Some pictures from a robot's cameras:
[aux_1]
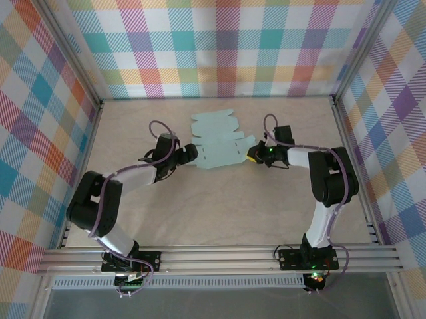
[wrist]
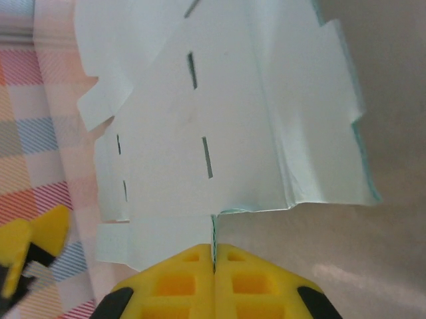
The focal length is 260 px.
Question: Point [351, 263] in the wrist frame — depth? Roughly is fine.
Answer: 4 inches.

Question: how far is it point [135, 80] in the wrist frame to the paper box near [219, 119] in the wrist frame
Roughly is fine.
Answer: 4 inches.

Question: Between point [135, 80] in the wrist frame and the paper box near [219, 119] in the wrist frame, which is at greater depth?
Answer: Point [135, 80] in the wrist frame.

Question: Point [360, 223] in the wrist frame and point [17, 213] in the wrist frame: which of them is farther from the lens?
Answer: Point [17, 213] in the wrist frame.

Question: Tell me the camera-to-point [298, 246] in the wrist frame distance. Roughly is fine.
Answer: 4 inches.

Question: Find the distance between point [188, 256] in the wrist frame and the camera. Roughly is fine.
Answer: 3 inches.

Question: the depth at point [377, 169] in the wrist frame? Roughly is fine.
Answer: 3 inches.

